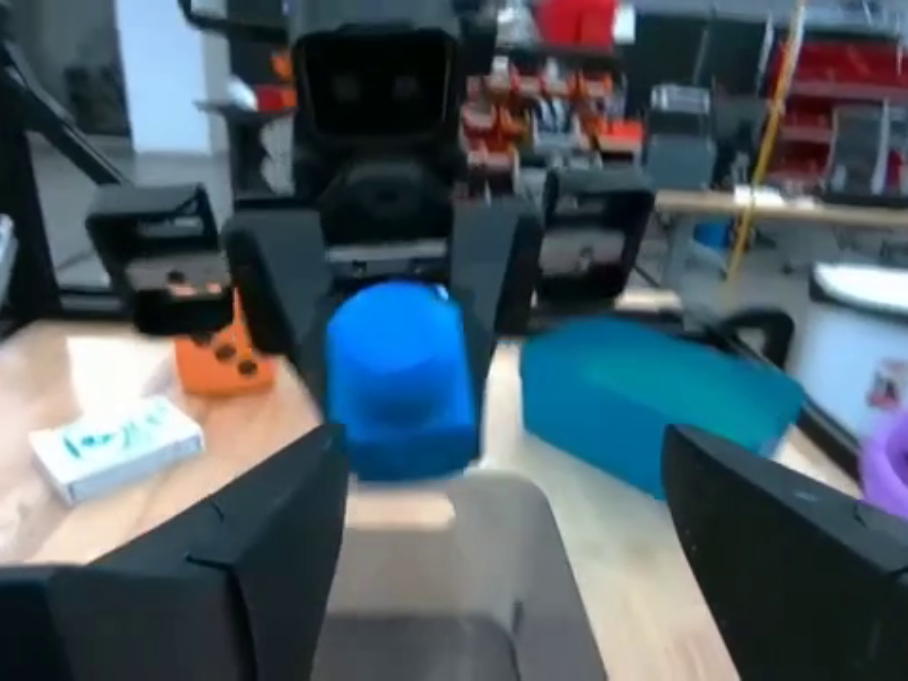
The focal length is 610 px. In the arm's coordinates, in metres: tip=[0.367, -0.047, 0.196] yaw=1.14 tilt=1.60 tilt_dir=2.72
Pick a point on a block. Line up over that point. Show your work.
Block: at (401, 379)
Spot straight below the gripper: below the image
Gap right in the image ≈ -0.021 m
Gap up in the image ≈ 0.014 m
Image right, in the arm's axes = (cos(yaw), sin(yaw)) = (cos(1.14), sin(1.14)) = (0.418, 0.909)
Image up, in the arm's axes = (-sin(yaw), cos(yaw)) = (-0.909, 0.418)
Move = gap right * image right + gap up * image up = -0.021 * (0.418, 0.909) + 0.014 * (-0.909, 0.418) = (-0.022, -0.013) m
Goal = tip + move = (0.367, -0.047) + (-0.022, -0.013) = (0.345, -0.060) m
Length of the move = sqrt((-0.022)^2 + (-0.013)^2) = 0.026 m
Already lined up (within 0.02 m)? 0.026 >= 0.02, so no
